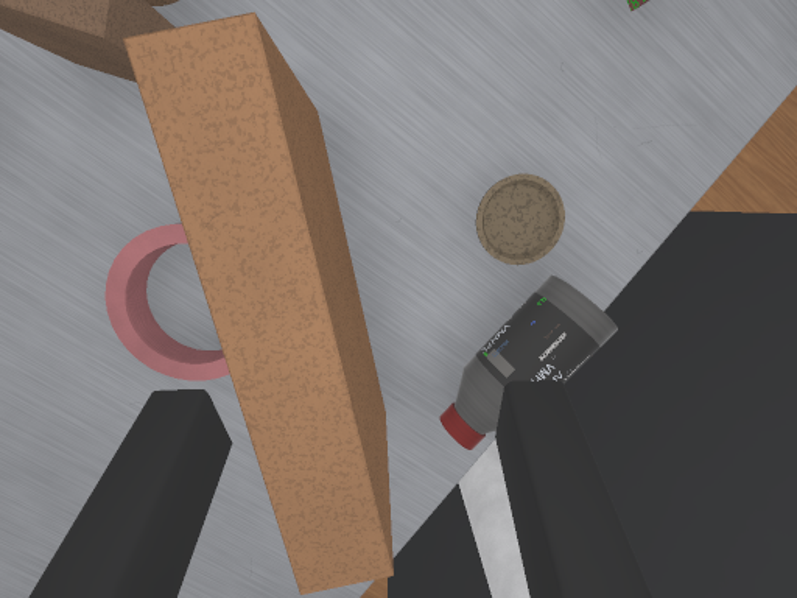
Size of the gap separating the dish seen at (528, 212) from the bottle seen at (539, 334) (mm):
13 mm
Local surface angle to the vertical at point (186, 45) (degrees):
90 degrees
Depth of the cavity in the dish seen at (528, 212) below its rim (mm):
7 mm
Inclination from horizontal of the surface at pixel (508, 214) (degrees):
0 degrees
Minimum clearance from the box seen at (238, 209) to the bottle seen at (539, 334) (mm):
36 mm
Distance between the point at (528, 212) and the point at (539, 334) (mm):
82 mm
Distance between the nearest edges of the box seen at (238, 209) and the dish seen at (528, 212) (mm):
84 mm
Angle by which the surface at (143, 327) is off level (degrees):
89 degrees
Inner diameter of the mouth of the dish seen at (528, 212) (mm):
50 mm
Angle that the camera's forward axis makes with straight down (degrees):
14 degrees
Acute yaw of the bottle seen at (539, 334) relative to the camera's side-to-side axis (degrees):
49 degrees
